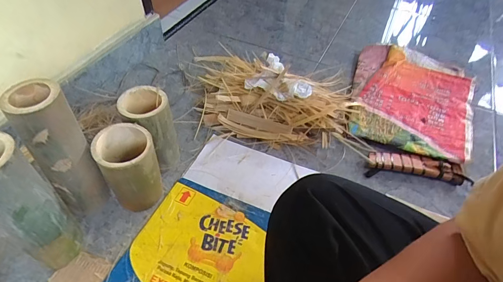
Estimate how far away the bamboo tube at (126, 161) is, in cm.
63.2
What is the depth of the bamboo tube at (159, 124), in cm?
71.0
